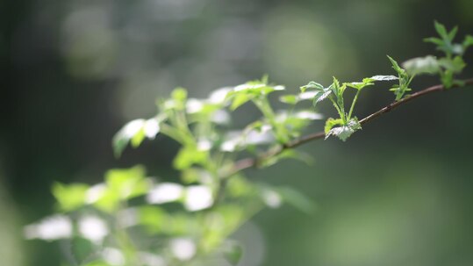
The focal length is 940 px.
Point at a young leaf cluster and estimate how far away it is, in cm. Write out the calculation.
Position in the image: (339, 104)
Edge pixels: (325, 138), (378, 75)
Size in pixels = √((378 − 325)² + (138 − 75)²) = 82 px
True size ≈ 4.6 cm
Depth = focal length × true size ÷ size in pixels = 940 × 4.6 ÷ 82 = 52.7 cm
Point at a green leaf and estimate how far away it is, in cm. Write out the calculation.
Position in the image: (250, 92)
Edge pixels: (226, 99), (282, 85)
Size in pixels = √((282 − 226)² + (99 − 85)²) = 58 px
True size ≈ 3.5 cm
Depth = focal length × true size ÷ size in pixels = 940 × 3.5 ÷ 58 = 56.7 cm
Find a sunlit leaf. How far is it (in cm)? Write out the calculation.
Position in the image: (422, 65)
Edge pixels: (403, 66), (438, 64)
Size in pixels = √((438 − 403)² + (66 − 64)²) = 35 px
True size ≈ 1.9 cm
Depth = focal length × true size ÷ size in pixels = 940 × 1.9 ÷ 35 = 51.0 cm
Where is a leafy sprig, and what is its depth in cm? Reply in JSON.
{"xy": [449, 55], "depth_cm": 52.4}
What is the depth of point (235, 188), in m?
0.737
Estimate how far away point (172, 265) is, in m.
0.785
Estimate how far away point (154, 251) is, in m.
0.786
